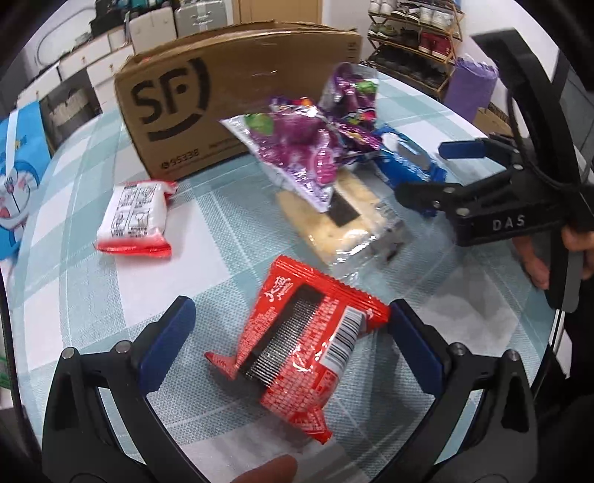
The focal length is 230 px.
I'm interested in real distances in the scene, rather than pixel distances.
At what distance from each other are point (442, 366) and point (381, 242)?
0.106 metres

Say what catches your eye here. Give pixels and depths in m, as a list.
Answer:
- brown cardboard box marked SF (223,86): 0.160 m
- black panel (286,334): 0.103 m

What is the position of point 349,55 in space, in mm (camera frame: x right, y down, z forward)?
(64, -192, 186)

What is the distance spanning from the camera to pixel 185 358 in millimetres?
122

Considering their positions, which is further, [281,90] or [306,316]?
[281,90]

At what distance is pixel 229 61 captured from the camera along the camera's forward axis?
143 millimetres

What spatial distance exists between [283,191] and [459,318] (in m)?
0.175

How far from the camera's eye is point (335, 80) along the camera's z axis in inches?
6.89

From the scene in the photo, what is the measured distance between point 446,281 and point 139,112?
0.928 ft

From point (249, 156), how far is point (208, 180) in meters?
0.053

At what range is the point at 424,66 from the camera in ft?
4.403

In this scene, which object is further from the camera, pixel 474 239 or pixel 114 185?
pixel 114 185

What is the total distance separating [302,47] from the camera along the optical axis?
161 millimetres

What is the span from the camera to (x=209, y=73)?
0.472 ft

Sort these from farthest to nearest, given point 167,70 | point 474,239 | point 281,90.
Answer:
point 281,90 > point 167,70 > point 474,239

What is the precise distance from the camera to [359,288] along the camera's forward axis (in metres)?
0.148

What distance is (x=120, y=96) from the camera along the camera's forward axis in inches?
4.52

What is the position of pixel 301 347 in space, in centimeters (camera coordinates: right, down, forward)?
(0.5, 5.4, 9.8)
